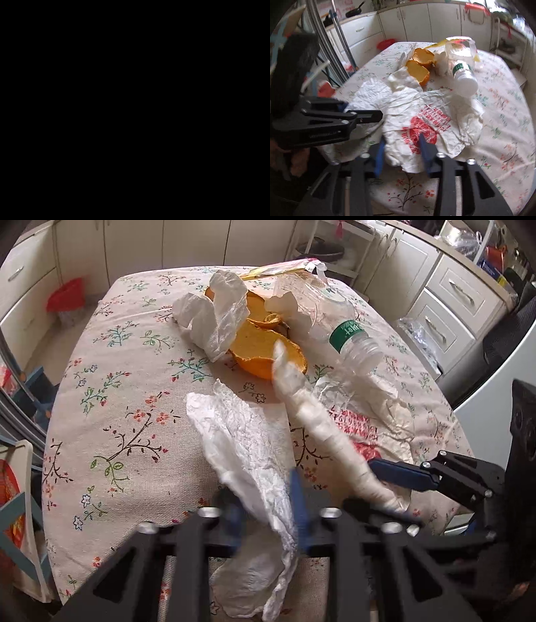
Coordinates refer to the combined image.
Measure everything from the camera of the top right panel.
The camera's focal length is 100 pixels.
### How far is the spot at pixel (453, 50) from the yellow wrapper located at (458, 41)? [cm] Roughly is fine.
4 cm

### How far is the spot at pixel (358, 46) located from the spot at pixel (353, 149)? [cm] Roughly is fine.
130 cm

### Report the depth value at the yellow wrapper located at (458, 41). [cm] Roughly is fine.
16 cm

### Distance, the spot at pixel (376, 35) to the spot at pixel (419, 80)? [cm] Roughly is fine.
146 cm

